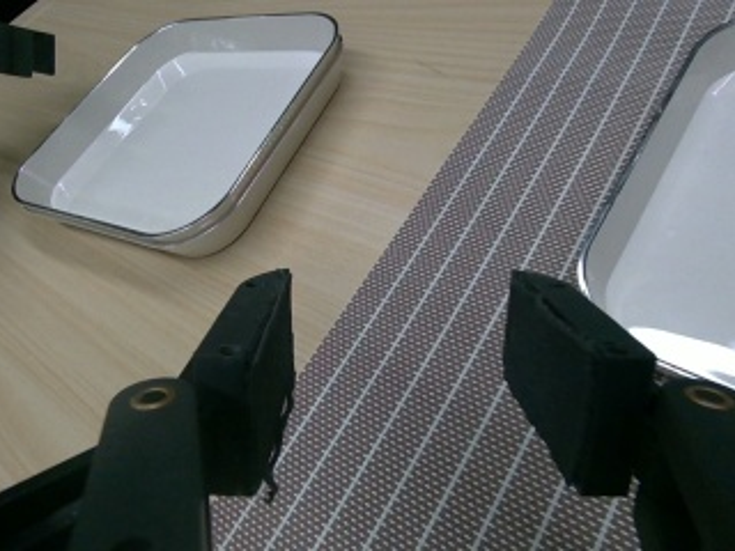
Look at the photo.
distance the spot at pixel x=47, y=99 and the spot at pixel x=74, y=235
Give it in centimeters. Leave out the unit.
16.6

How far from the camera would you say the spot at pixel x=129, y=269 is (centimeters)? Leave out the unit.
23.2

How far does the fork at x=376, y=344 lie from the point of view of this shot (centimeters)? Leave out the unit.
No fork in view

Find a striped mat. Give the pixel, then the depth in centimeters.
x=446, y=345, 16.7 cm

